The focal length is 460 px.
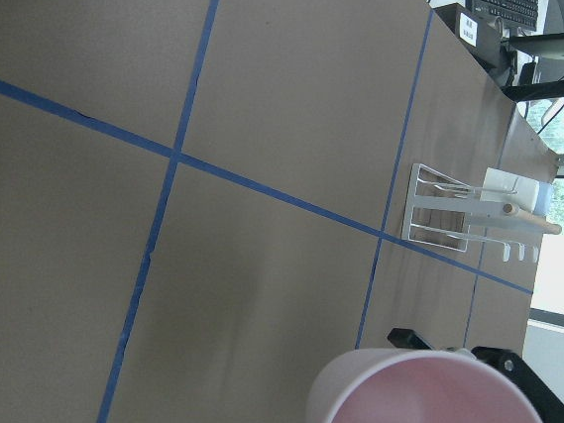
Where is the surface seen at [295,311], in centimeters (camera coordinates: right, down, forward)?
(1.9, 13.4, 61.4)

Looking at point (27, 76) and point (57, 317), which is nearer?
point (27, 76)

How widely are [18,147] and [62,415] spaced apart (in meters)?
0.24

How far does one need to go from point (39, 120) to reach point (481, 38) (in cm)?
94.5

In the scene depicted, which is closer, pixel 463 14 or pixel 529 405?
pixel 529 405

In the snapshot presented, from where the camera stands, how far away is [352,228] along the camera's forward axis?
0.68 metres

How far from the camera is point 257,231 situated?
0.55 metres

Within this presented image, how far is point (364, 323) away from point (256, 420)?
237mm

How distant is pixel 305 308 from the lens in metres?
0.63

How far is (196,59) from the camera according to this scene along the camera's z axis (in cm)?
47.5

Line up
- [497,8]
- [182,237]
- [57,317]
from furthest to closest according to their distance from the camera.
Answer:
1. [497,8]
2. [182,237]
3. [57,317]

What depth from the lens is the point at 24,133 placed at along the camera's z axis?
37.0cm

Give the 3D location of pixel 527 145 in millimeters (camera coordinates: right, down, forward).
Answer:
(620, -168, 1164)

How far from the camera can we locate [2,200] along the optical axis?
1.192ft

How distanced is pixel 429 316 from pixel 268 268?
445 millimetres

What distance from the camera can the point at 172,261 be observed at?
475mm

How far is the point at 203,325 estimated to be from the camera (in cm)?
50.9

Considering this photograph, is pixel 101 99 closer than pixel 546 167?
Yes

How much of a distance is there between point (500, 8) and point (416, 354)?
48.01 inches

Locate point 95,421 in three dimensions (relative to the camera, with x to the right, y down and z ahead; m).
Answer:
(-0.175, 0.198, 0.432)

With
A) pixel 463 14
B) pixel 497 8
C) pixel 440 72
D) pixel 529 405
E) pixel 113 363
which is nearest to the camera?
pixel 529 405

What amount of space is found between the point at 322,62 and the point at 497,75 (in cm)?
71.7

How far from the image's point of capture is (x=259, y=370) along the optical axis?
0.57 meters
